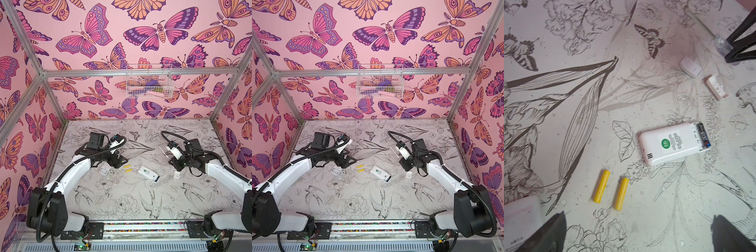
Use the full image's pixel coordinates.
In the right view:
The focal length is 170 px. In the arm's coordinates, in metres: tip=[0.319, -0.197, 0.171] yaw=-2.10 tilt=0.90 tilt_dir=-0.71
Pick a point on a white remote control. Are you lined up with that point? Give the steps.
White remote control: at (673, 143)
Going straight down, the gripper lands at: (609, 215)
Offset right in the image ≈ 0.096 m
Offset up in the image ≈ 0.100 m
Image right, in the arm's axes = (cos(yaw), sin(yaw)) = (cos(-2.10), sin(-2.10)) = (-0.505, -0.863)
Image up, in the arm's axes = (-sin(yaw), cos(yaw)) = (0.863, -0.505)
Move = offset right * image right + offset up * image up = 0.096 * (-0.505, -0.863) + 0.100 * (0.863, -0.505) = (0.038, -0.133) m
Target = tip + move = (0.319, -0.197) + (0.038, -0.133) = (0.357, -0.330) m
Length of the move = sqrt(0.038^2 + (-0.133)^2) = 0.138 m
Lined up (within 0.02 m)? 0.138 >= 0.02, so no
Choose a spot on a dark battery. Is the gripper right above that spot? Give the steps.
Dark battery: at (703, 137)
Going straight down, the gripper lands at: (609, 215)
Offset right in the image ≈ 0.160 m
Offset up in the image ≈ 0.118 m
Image right, in the arm's axes = (cos(yaw), sin(yaw)) = (cos(-2.10), sin(-2.10)) = (-0.505, -0.863)
Image up, in the arm's axes = (-sin(yaw), cos(yaw)) = (0.863, -0.505)
Move = offset right * image right + offset up * image up = 0.160 * (-0.505, -0.863) + 0.118 * (0.863, -0.505) = (0.021, -0.198) m
Target = tip + move = (0.319, -0.197) + (0.021, -0.198) = (0.340, -0.395) m
Length of the move = sqrt(0.021^2 + (-0.198)^2) = 0.199 m
Lined up (within 0.02 m)? 0.199 >= 0.02, so no
